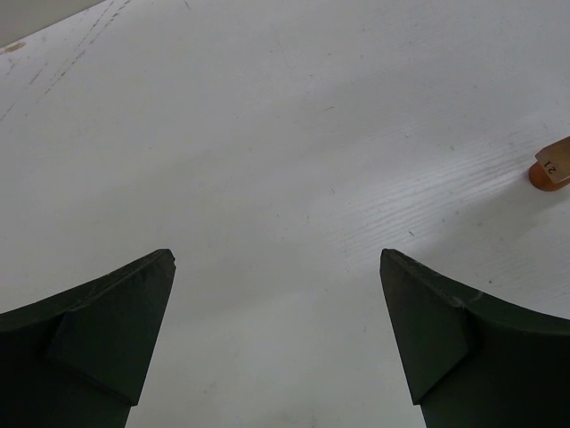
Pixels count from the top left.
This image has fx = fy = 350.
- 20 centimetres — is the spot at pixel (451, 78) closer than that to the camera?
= no
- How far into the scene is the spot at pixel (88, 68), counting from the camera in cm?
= 42.1
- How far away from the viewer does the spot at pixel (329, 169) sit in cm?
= 33.5
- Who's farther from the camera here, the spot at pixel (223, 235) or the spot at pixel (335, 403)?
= spot at pixel (223, 235)
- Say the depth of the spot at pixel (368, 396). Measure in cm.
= 28.0
